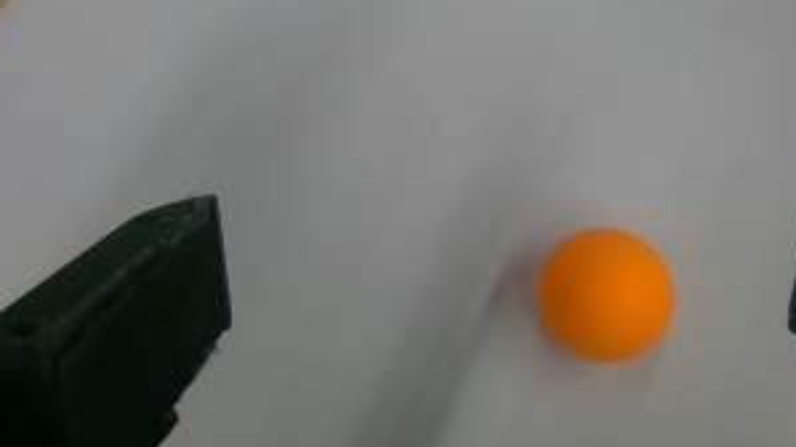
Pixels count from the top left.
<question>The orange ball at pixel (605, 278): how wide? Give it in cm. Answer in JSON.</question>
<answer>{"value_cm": 3.9}</answer>
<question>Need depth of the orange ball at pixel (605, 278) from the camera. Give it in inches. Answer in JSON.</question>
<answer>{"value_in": 6.5}</answer>
